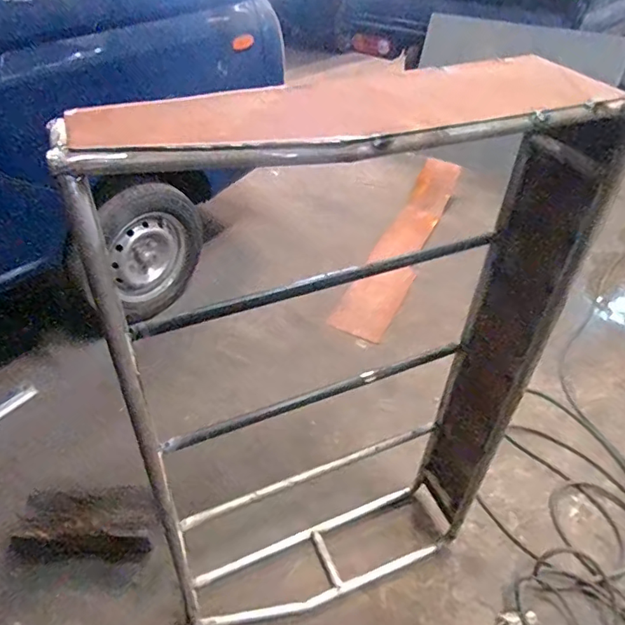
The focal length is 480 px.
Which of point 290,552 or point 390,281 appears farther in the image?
point 390,281

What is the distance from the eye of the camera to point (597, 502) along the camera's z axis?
1671 millimetres

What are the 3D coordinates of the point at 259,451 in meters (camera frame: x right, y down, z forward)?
(-0.205, 0.509, 1.820)

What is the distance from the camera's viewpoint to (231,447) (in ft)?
5.874

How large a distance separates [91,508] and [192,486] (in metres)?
0.352

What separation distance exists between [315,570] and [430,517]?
1.233ft

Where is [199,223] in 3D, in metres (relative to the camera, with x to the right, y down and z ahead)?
(-0.521, -0.409, 2.153)

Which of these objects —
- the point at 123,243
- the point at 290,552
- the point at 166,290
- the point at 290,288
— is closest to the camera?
the point at 290,288

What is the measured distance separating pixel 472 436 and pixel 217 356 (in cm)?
126.9

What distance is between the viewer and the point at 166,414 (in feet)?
6.795

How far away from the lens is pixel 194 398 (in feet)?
6.951

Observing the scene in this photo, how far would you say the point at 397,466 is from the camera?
158.9 cm

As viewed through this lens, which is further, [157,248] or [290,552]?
[157,248]

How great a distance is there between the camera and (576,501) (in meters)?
1.682

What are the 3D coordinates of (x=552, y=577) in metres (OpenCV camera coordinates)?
(0.664, 0.738, 1.469)

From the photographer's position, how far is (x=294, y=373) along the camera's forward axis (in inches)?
84.86

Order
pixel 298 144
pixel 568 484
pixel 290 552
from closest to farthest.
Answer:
pixel 298 144 < pixel 290 552 < pixel 568 484

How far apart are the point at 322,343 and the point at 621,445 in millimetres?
1157

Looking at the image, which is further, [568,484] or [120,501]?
[568,484]

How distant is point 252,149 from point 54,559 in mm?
1482

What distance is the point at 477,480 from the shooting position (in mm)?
1277

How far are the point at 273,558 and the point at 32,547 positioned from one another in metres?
0.723

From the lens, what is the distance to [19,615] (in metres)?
1.338
